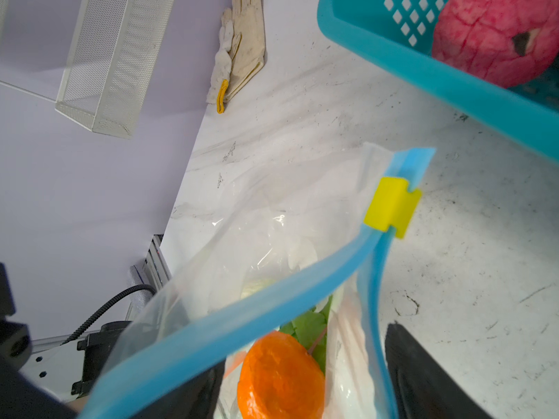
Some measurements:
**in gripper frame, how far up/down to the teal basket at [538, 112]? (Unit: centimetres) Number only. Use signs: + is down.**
-7.6

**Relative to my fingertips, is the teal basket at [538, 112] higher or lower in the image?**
higher

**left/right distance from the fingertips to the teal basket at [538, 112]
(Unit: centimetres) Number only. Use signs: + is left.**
-8.9

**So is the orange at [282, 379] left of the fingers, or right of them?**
left

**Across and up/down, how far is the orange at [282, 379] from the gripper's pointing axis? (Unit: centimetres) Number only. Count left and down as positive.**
1.2, 7.2

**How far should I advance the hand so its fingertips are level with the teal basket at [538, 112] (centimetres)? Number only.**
2.9

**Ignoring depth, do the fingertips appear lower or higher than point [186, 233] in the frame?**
lower

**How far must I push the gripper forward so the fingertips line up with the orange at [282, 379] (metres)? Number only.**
0.024

